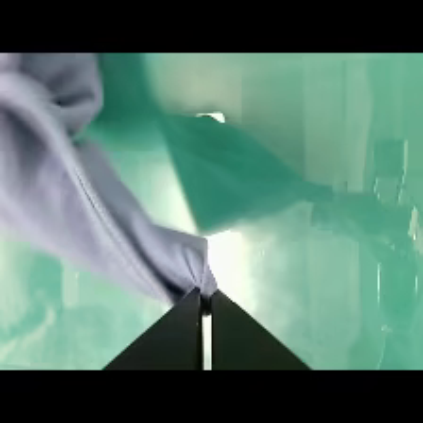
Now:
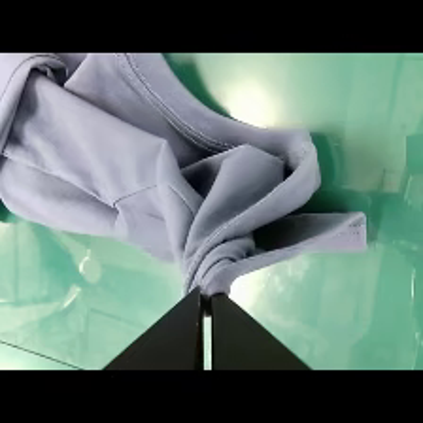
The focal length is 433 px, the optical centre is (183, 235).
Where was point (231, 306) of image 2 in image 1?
on the gripper
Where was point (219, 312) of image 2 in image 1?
on the gripper
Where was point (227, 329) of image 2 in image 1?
on the gripper
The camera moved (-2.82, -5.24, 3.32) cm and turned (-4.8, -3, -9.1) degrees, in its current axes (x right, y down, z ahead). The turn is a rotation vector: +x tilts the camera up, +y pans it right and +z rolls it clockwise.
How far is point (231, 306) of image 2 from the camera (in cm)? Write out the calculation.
In image 1: it moves with the camera, so can't triangulate
Depth ≈ 14.7 cm
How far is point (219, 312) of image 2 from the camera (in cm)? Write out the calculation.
In image 1: it moves with the camera, so can't triangulate
Depth ≈ 14.3 cm
